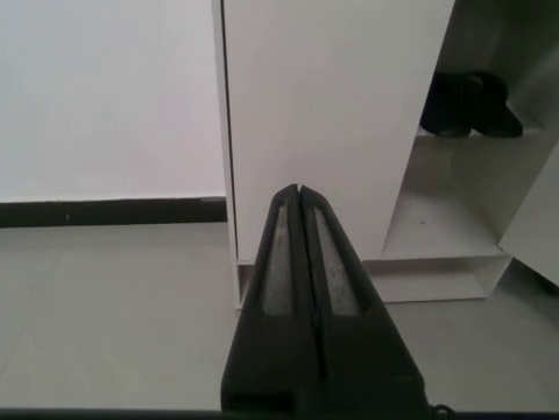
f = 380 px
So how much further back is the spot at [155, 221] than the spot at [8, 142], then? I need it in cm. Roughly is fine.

14 centimeters

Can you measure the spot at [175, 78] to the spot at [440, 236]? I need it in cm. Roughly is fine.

56 centimeters

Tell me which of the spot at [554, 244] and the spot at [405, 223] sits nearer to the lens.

the spot at [554, 244]

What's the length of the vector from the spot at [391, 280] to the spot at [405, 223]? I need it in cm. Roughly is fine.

12 centimeters

